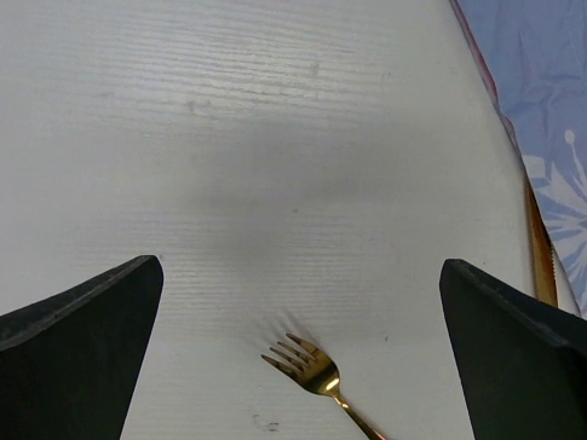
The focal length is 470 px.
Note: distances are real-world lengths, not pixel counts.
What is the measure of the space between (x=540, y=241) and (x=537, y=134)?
61mm

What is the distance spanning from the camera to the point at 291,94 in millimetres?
239

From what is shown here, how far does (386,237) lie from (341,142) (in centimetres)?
5.8

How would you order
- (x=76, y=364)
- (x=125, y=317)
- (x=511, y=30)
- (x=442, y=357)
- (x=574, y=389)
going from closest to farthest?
(x=574, y=389), (x=76, y=364), (x=125, y=317), (x=511, y=30), (x=442, y=357)

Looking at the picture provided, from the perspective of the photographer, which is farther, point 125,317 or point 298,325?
point 298,325

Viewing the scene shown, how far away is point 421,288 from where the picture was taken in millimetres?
265

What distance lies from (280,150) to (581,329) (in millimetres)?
179

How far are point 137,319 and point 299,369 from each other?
156 millimetres

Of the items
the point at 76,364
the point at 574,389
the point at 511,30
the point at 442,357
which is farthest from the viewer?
the point at 442,357

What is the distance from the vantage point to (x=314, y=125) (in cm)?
24.3

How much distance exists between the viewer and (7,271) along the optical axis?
251 millimetres

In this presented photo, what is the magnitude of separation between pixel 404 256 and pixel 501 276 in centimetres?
6.0

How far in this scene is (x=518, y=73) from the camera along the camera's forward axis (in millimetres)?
238

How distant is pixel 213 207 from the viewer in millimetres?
249

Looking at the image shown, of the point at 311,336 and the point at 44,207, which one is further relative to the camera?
the point at 311,336

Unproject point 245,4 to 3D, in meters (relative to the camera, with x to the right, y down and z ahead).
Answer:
(-0.023, -0.105, 0.229)

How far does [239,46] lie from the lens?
0.764ft

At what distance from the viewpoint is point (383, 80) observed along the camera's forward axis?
24.0 centimetres

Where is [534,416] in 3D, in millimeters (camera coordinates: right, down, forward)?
(45, 37, 86)

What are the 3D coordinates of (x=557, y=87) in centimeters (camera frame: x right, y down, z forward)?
(14.1, -7.1, 24.2)

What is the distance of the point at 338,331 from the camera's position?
0.268 metres

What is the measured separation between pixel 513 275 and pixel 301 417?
0.149 metres

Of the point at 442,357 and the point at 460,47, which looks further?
the point at 442,357
